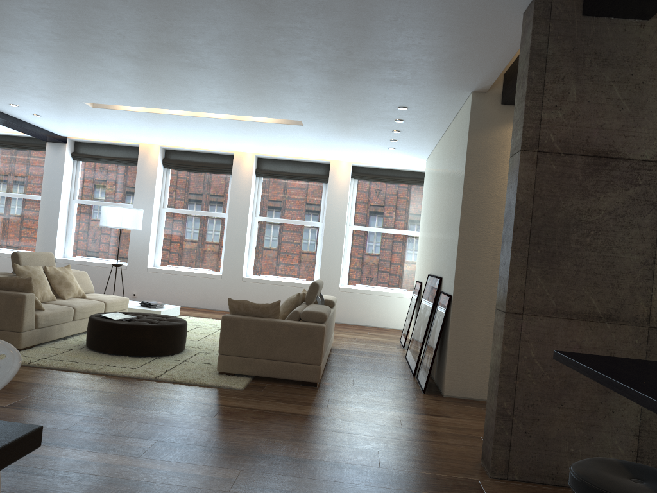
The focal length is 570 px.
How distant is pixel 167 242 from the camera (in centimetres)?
1117

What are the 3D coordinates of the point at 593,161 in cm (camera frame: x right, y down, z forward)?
(163, -52, 350)

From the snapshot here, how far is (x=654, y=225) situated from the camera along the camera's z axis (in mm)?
3468

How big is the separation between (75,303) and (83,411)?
3.08 meters

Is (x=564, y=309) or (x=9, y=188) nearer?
(x=564, y=309)

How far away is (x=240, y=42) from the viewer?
486cm

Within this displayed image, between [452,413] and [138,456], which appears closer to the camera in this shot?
[138,456]

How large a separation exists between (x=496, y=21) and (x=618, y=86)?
963 mm

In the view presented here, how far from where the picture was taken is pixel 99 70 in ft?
20.1

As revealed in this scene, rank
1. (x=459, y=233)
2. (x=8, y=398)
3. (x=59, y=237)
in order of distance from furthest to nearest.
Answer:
(x=59, y=237) > (x=459, y=233) > (x=8, y=398)

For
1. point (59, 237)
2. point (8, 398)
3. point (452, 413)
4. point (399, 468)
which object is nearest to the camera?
point (399, 468)

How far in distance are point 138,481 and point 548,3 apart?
3.65m

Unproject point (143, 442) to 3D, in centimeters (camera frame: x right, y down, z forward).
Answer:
(-115, 121, 353)

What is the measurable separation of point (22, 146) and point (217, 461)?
1013cm

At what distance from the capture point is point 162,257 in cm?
1117

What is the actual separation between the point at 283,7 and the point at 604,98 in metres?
2.25

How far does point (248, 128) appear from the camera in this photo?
836cm

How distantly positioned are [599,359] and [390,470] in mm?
1549

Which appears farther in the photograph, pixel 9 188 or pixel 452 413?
pixel 9 188

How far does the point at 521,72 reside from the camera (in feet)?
12.1

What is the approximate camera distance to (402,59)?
4880mm

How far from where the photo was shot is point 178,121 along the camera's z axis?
8.39 meters

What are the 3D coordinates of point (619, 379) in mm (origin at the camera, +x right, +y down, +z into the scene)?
(1031, 469, 2016)
